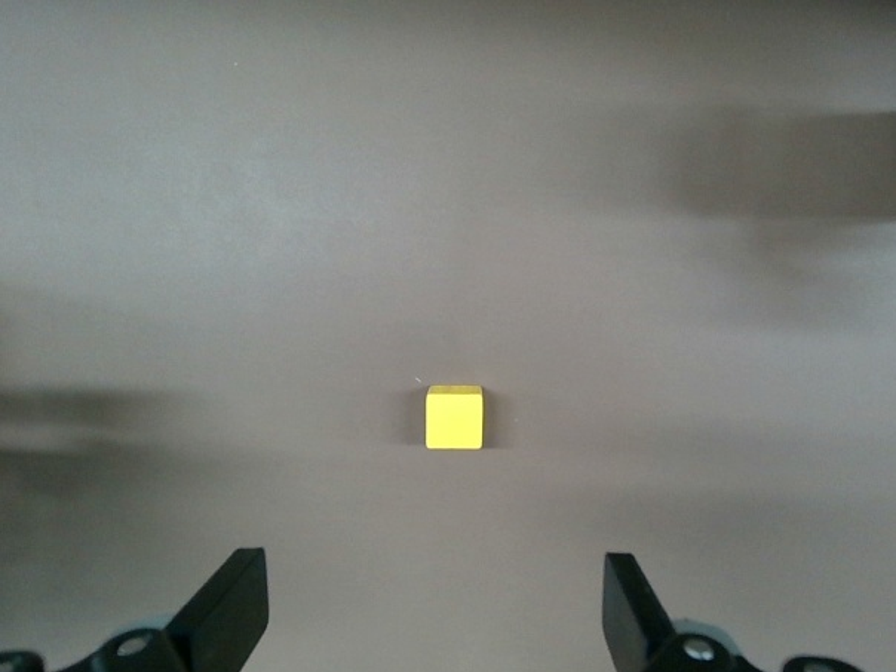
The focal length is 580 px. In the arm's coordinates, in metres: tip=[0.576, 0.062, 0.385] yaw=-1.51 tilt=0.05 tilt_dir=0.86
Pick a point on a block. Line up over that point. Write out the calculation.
Block: at (454, 417)
Spot straight below the gripper: (475, 393)
Gap right in the picture ≈ -0.018 m
Gap up in the picture ≈ -0.021 m
Picture right, in the arm's axes = (cos(yaw), sin(yaw)) = (cos(-1.51), sin(-1.51)) = (0.061, -0.998)
Picture up, in the arm's axes = (-sin(yaw), cos(yaw)) = (0.998, 0.061)
Move = gap right × picture right + gap up × picture up = -0.018 × (0.061, -0.998) + (-0.021) × (0.998, 0.061) = (-0.022, 0.017) m
New position = tip + move = (0.576, 0.062) + (-0.022, 0.017) = (0.554, 0.079) m
Length of the move = √((-0.022)² + 0.017²) = 0.028 m
Lined up already (within 0.02 m)? 0.028 ≥ 0.02, so no
